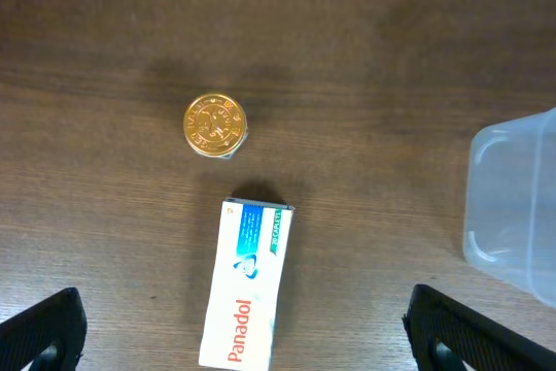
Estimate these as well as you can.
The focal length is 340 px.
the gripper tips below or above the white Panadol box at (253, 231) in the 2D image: below
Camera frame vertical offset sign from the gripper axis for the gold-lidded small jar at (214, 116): up
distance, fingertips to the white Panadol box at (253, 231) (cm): 13
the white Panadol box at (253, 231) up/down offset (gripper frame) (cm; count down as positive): 5
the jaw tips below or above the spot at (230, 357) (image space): above
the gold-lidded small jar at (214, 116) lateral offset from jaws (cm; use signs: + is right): -2
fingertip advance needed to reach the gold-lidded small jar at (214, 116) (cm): 14
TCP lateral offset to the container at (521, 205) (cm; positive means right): 16
